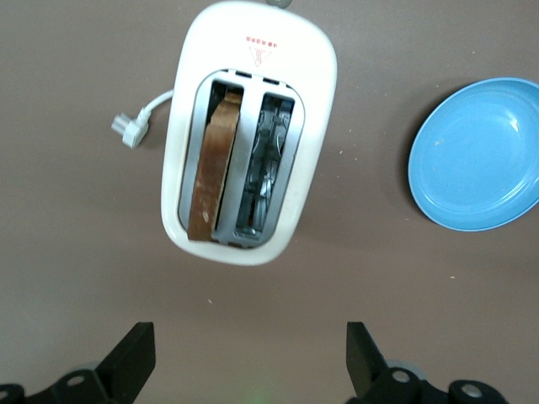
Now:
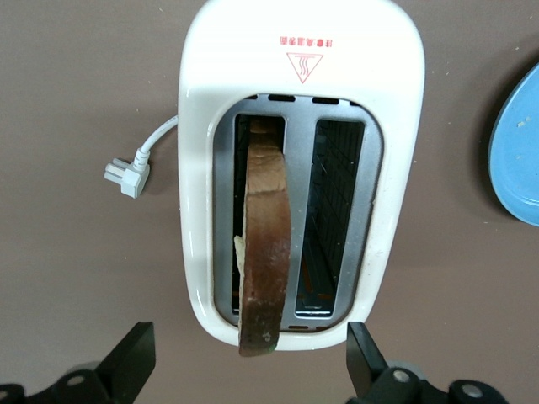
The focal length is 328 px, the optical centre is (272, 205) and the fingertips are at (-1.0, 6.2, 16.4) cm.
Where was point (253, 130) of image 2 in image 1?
[225, 99]
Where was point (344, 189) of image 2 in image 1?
[279, 147]
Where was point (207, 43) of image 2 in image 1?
[201, 32]
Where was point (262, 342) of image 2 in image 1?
[202, 221]
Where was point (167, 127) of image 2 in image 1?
[166, 96]
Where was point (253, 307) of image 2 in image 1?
[199, 191]
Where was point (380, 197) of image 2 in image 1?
[299, 151]
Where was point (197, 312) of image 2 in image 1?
[164, 218]
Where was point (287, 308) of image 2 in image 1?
[228, 226]
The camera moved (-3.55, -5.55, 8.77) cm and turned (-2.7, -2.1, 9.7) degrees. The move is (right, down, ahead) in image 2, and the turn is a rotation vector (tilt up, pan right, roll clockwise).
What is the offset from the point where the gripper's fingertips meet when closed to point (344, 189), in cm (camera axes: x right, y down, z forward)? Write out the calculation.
Match in image 1: (279, 147)
Lens distortion: small
Without the rotation = (279, 147) rotated by (2.7, 2.1, -9.7) degrees = (280, 130)
Shift in x = 280 - 344 = -64 px
Pixels from centre = 280 - 272 = 8 px
Depth = (focal length * move right - pixels from centre * move ahead) / shift = (328 * (-3.55) - 8 * 8.77) / (-64) = (-1164.4 - 70.16) / (-64) = -1234.56 / (-64) = 19.3 cm
Right of the camera = (x - centre x) * depth / focal length = (344 - 272) * 19.3 / 328 = 4.2 cm
Down from the camera = (y - centre y) * depth / focal length = (189 - 205) * 19.3 / 328 = -0.9 cm
From the fingertips = (right, down, depth) - fingertips = (4.2, -0.9, 19.3) - (-1.0, 6.2, 16.4) = (5.2, -7.1, 2.9) cm
Between the fingers? no
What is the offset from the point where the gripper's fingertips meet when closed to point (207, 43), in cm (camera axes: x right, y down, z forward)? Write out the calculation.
Match in image 1: (201, 32)
Lens distortion: small
Without the rotation = (201, 32) rotated by (2.7, 2.1, -9.7) degrees = (182, 27)
Shift in x = 182 - 207 = -25 px
Pixels from centre = 182 - 272 = -90 px
Depth = (focal length * move right - pixels from centre * move ahead) / shift = (328 * (-3.55) - (-90) * 8.77) / (-25) = (-1164.4 - (-789.3)) / (-25) = -375.1 / (-25) = 15.0 cm
Right of the camera = (x - centre x) * depth / focal length = (207 - 272) * 15.0 / 328 = -3.0 cm
Down from the camera = (y - centre y) * depth / focal length = (43 - 205) * 15.0 / 328 = -7.4 cm
From the fingertips = (right, down, depth) - fingertips = (-3.0, -7.4, 15.0) - (-1.0, 6.2, 16.4) = (-2.0, -13.6, -1.4) cm
Between the fingers? no
